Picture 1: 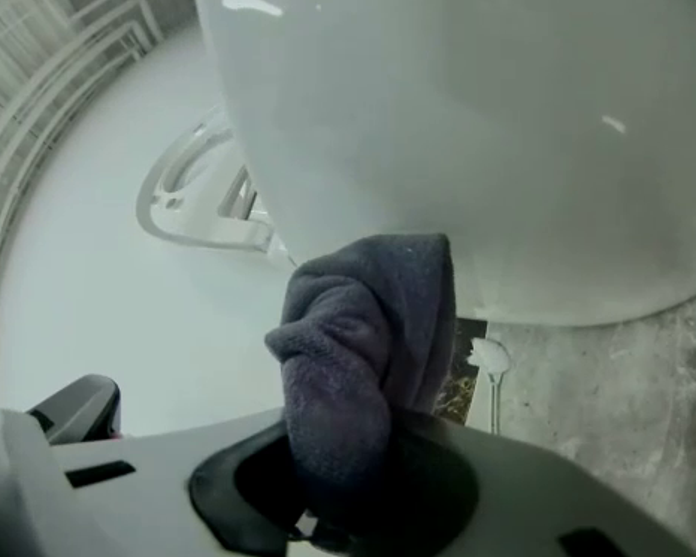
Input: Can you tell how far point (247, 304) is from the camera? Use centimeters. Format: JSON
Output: {"value_cm": 48.9}
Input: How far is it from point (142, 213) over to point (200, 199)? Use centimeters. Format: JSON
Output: {"value_cm": 29.4}
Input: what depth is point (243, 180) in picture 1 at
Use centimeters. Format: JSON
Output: {"value_cm": 33.0}
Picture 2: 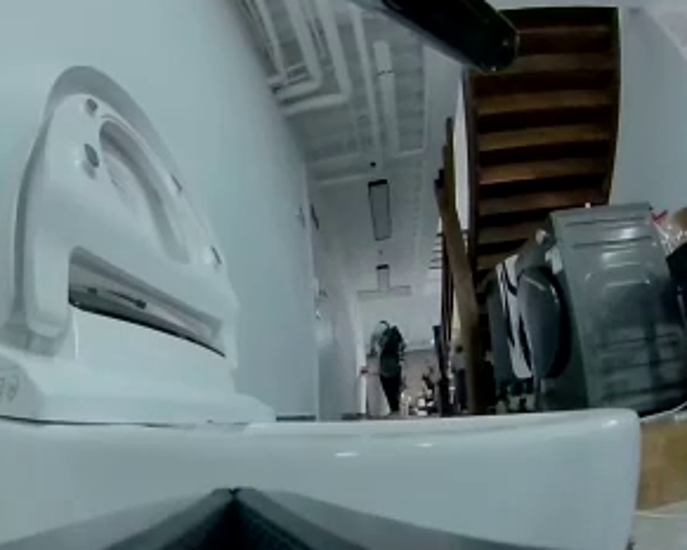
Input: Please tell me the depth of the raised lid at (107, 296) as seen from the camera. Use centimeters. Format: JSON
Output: {"value_cm": 30.6}
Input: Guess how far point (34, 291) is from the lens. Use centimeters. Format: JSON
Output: {"value_cm": 20.6}
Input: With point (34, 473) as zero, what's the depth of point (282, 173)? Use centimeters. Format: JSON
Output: {"value_cm": 211.0}
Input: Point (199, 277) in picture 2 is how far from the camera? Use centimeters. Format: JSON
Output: {"value_cm": 48.9}
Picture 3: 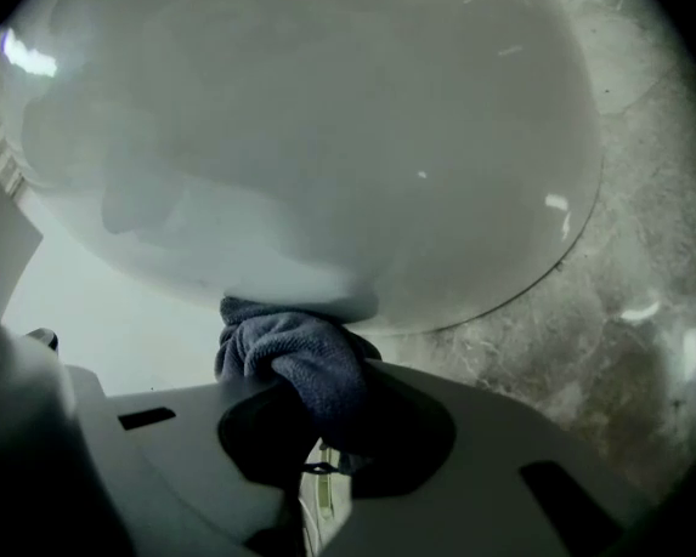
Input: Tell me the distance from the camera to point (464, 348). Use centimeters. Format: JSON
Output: {"value_cm": 14.2}
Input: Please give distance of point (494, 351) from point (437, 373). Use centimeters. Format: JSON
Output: {"value_cm": 6.6}
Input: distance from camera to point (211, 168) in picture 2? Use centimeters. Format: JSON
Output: {"value_cm": 115.4}
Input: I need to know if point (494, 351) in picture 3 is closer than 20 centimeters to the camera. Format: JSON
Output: {"value": true}
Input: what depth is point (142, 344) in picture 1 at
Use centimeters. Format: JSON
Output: {"value_cm": 45.0}
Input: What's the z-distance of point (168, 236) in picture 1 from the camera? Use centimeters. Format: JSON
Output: {"value_cm": 32.7}
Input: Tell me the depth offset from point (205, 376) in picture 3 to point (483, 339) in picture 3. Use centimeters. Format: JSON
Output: {"value_cm": -26.0}
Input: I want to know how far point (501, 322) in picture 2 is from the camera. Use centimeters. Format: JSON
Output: {"value_cm": 237.6}
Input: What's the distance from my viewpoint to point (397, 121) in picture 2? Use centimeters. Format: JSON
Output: {"value_cm": 298.8}
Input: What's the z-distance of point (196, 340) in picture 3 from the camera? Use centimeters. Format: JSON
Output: {"value_cm": 39.2}
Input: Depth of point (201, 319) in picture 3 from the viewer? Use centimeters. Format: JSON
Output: {"value_cm": 40.1}
